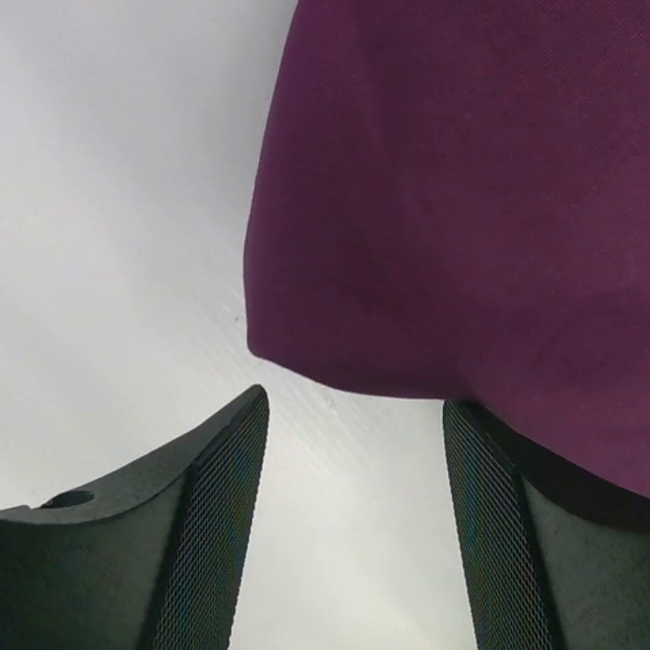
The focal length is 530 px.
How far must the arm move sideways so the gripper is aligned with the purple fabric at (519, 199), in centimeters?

Looks like 4.5 cm to the right.

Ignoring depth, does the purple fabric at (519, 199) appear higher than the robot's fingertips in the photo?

Yes.

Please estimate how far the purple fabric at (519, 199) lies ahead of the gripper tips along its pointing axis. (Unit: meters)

Looks like 0.039 m.

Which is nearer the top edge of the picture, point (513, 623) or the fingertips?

The fingertips are nearer the top of the picture than point (513, 623).

